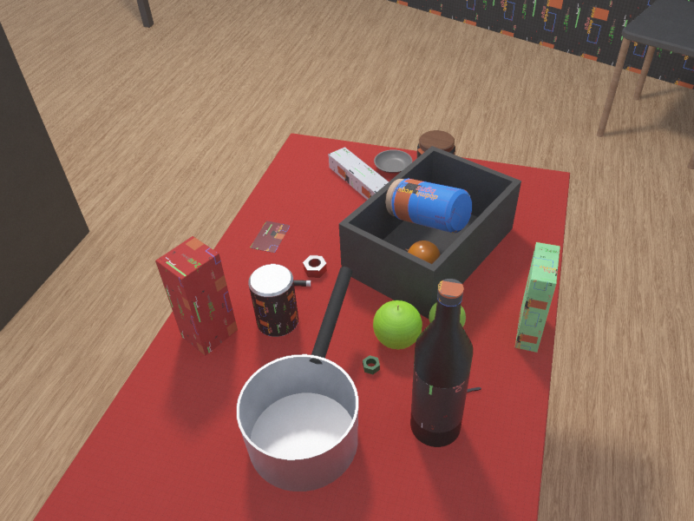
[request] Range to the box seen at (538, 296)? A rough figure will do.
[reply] 958 mm.
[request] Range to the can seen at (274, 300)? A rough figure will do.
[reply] 1020 mm.
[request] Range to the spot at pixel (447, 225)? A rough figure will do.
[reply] 1098 mm.
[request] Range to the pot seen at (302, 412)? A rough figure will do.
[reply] 973 mm.
